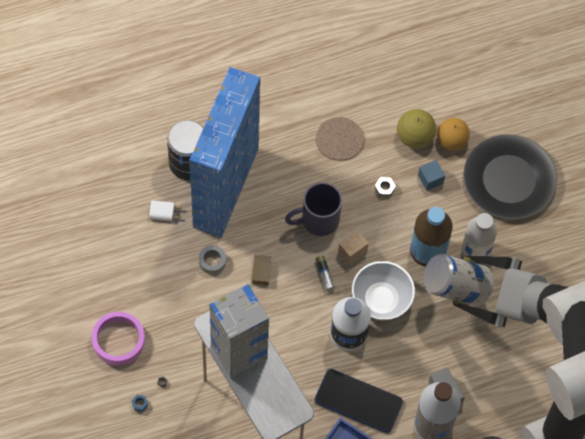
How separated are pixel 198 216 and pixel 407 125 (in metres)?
0.427

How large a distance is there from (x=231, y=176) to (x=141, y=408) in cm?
43.8

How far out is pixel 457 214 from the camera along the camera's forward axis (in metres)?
3.596

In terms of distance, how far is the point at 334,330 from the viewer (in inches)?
135.24

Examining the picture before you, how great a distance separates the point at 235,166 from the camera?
11.295 feet

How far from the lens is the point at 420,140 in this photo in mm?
3601

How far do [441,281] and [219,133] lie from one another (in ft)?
1.533

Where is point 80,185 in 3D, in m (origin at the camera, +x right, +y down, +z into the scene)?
(-0.393, -0.064, 3.600)

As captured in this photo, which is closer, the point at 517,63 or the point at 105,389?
the point at 105,389

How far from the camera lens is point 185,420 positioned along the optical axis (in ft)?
11.215

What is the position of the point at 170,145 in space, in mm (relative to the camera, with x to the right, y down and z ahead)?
(-221, -134, 3518)

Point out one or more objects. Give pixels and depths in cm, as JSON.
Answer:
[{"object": "box", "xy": [225, 152], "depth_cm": 332.0}, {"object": "bottle", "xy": [350, 324], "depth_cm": 338.6}]

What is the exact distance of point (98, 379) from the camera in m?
3.445

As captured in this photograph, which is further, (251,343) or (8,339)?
(8,339)

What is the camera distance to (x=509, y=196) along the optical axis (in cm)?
361.0

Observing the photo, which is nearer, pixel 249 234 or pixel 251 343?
pixel 251 343

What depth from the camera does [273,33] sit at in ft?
12.283

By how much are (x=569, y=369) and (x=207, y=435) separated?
0.741 meters
